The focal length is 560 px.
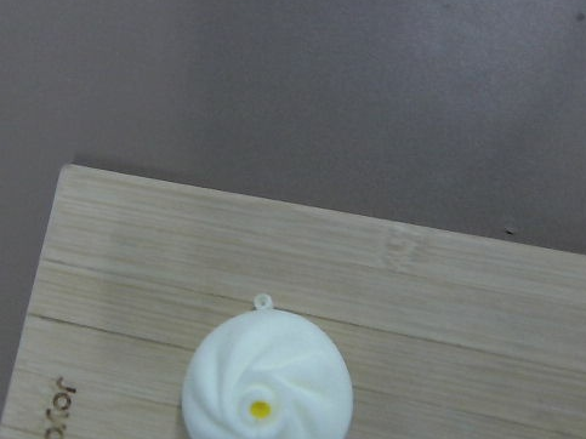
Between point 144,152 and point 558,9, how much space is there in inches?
7.39

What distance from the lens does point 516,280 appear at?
8.39 inches

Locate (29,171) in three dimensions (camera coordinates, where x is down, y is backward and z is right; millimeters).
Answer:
(-22, -250, -119)

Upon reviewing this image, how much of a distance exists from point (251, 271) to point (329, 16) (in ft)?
0.388

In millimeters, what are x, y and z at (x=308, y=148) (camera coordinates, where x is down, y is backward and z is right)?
(-31, -242, 7)

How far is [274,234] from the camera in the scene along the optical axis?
0.222 m

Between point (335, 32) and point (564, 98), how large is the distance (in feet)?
0.328

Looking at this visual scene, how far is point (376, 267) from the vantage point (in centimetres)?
21.7

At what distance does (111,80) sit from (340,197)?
11.7cm

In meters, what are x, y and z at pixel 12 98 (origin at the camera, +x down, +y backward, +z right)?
(-0.056, -0.255, -0.129)

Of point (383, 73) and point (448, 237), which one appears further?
point (383, 73)

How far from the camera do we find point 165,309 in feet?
0.725

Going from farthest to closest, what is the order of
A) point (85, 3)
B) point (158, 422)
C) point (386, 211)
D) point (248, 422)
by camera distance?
1. point (85, 3)
2. point (386, 211)
3. point (158, 422)
4. point (248, 422)

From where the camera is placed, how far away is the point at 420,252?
217 millimetres

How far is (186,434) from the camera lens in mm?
214

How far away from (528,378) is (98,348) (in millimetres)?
164

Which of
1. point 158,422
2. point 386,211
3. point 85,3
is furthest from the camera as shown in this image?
point 85,3

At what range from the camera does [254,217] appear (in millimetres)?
224

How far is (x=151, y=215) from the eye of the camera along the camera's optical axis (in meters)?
0.227

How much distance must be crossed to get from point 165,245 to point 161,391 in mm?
57

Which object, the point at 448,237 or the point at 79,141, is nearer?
the point at 448,237

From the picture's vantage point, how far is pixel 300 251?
0.220 metres

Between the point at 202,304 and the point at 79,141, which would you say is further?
the point at 79,141
